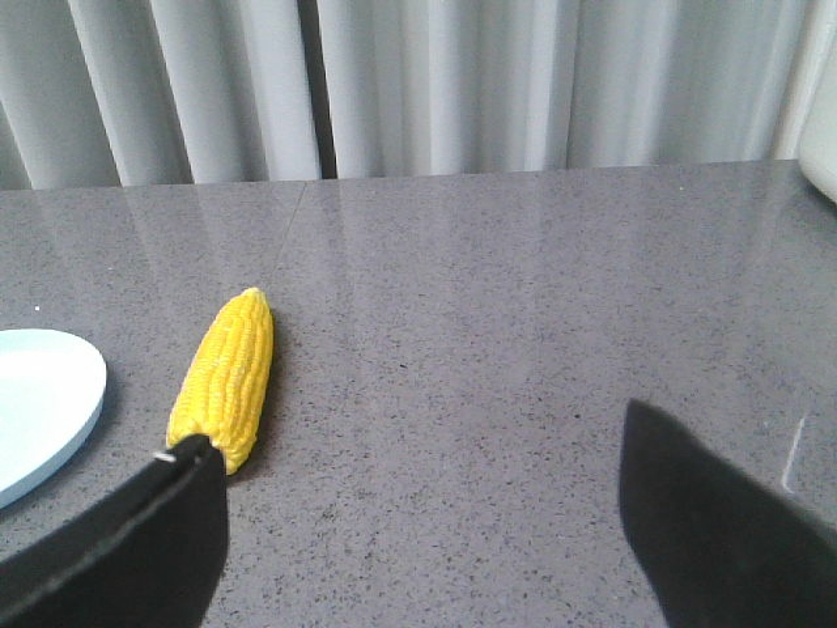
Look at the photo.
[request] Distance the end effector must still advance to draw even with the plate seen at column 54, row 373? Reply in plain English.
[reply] It's 12.4 in.
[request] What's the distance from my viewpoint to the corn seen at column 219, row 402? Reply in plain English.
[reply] It's 14.6 in away.
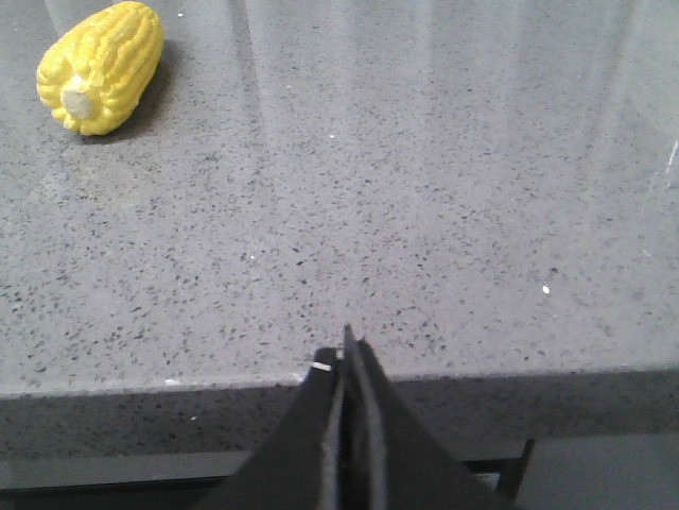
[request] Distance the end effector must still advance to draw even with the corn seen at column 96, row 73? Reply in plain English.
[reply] It's 7.6 in.
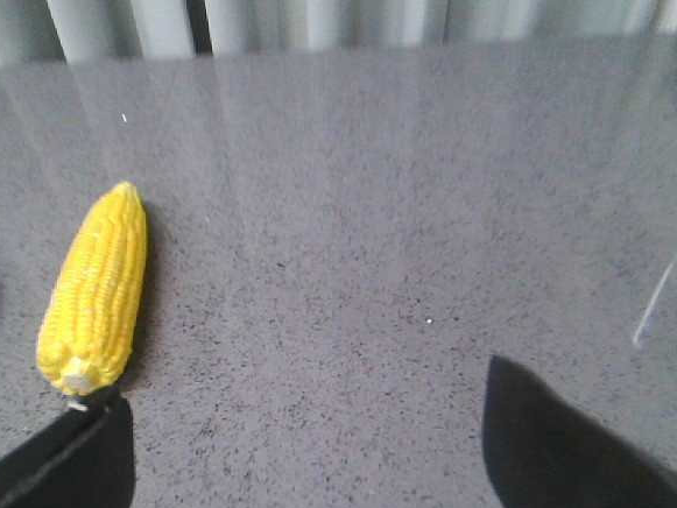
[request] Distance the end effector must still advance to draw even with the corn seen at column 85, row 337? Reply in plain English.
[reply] It's 7.1 in.
